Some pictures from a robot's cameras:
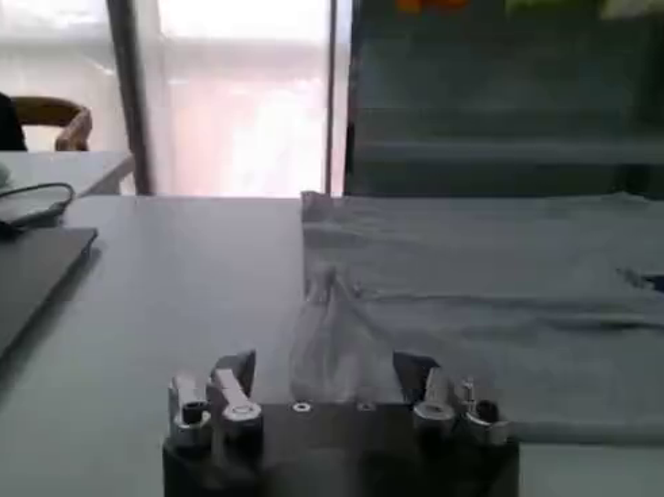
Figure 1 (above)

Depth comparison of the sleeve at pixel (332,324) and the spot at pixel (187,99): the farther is the spot at pixel (187,99).
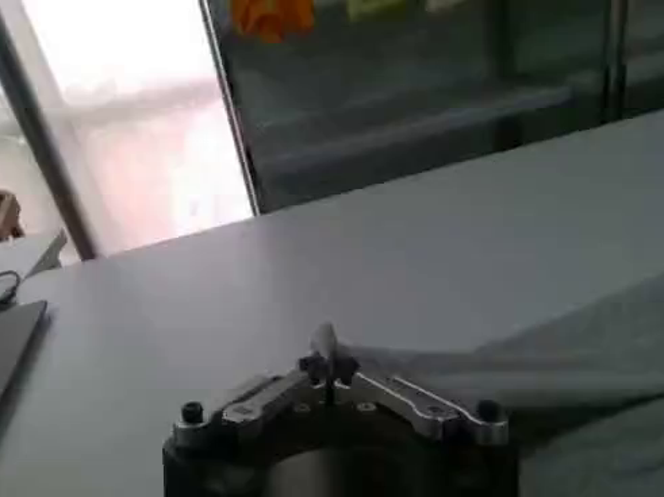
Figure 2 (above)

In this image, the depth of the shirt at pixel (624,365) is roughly 282 millimetres.
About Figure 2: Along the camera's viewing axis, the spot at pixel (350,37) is 1419 millimetres out.
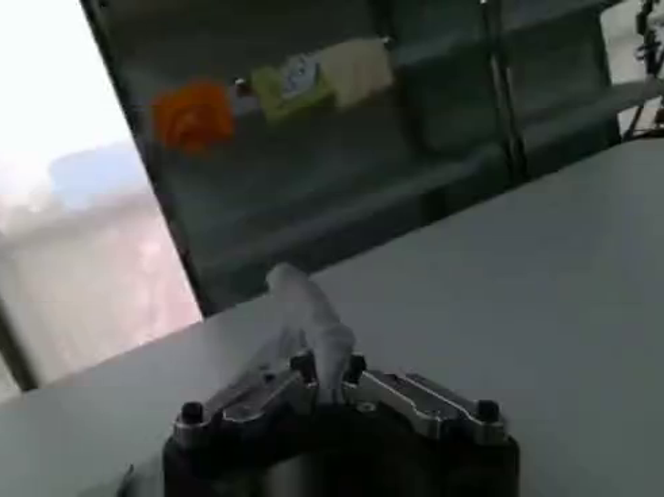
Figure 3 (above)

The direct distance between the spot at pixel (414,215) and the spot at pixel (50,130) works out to 1316 millimetres.
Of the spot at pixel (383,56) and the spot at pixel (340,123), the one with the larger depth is the spot at pixel (340,123).
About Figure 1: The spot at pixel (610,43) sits 1319 millimetres from the camera.
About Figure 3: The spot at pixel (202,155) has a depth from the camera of 1417 millimetres.
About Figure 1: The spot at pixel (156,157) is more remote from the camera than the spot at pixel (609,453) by 1383 millimetres.
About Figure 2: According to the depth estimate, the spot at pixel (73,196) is 1596 millimetres from the camera.
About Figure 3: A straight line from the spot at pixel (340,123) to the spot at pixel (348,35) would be 303 millimetres long.
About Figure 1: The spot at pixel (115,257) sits 364 millimetres from the camera.
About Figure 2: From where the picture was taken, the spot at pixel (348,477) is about 113 millimetres away.
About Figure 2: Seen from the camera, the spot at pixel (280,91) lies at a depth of 1429 millimetres.
